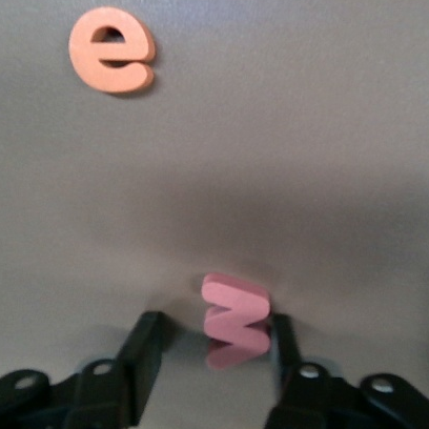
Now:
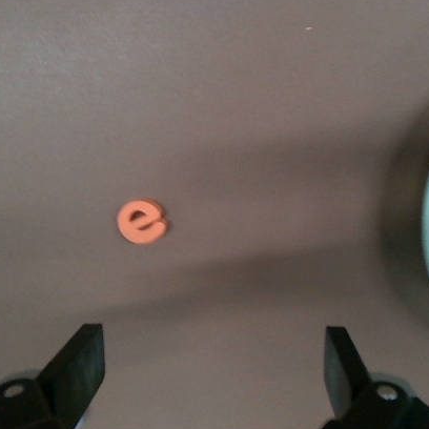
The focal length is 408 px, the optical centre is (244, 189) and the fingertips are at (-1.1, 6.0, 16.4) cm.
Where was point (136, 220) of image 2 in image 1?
[105, 45]
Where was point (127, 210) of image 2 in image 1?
[96, 21]
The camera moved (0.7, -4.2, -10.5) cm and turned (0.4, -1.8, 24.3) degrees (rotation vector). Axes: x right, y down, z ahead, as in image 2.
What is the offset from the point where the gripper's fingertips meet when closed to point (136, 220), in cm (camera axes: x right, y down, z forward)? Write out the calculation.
Match in image 1: (105, 45)
Lens distortion: small
Without the rotation = (105, 45) rotated by (-0.4, 1.8, -24.3) degrees = (74, 116)
Shift in y = 116 − 220 = -104 px
Pixels from centre = 116 − 189 = -73 px
Depth = (focal length × move down − pixels from centre × move ahead) ÷ shift = (408 × (-4.2) − (-73) × (-10.5)) ÷ (-104) = (-1713.6 − 766.5) ÷ (-104) = -2480.1 ÷ (-104) = 23.8 cm
Right of the camera = (x − centre x) × depth ÷ focal length = (136 − 244) × 23.8 ÷ 408 = -6.3 cm
Down from the camera = (y − centre y) × depth ÷ focal length = (220 − 189) × 23.8 ÷ 408 = 1.8 cm
Offset = (right, down, depth) − fingertips = (-6.3, 1.8, 23.8) − (-1.1, 6.0, 16.4) = (-5.2, -4.2, 7.4) cm
Would closing now pinch that exact spot? no
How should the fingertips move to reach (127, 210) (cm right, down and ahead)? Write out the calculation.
Match in image 1: (96, 21)
Lens distortion: small
Without the rotation = (96, 21) rotated by (-0.4, 1.8, -24.3) degrees = (56, 98)
Shift in y = 98 − 210 = -112 px
Pixels from centre = 98 − 189 = -91 px
Depth = (focal length × move down − pixels from centre × move ahead) ÷ shift = (408 × (-4.2) − (-91) × (-10.5)) ÷ (-112) = (-1713.6 − 955.5) ÷ (-112) = -2669.1 ÷ (-112) = 23.8 cm
Right of the camera = (x − centre x) × depth ÷ focal length = (127 − 244) × 23.8 ÷ 408 = -6.8 cm
Down from the camera = (y − centre y) × depth ÷ focal length = (210 − 189) × 23.8 ÷ 408 = 1.2 cm
Offset = (right, down, depth) − fingertips = (-6.8, 1.2, 23.8) − (-1.1, 6.0, 16.4) = (-5.7, -4.8, 7.4) cm
Would closing now pinch that exact spot? no
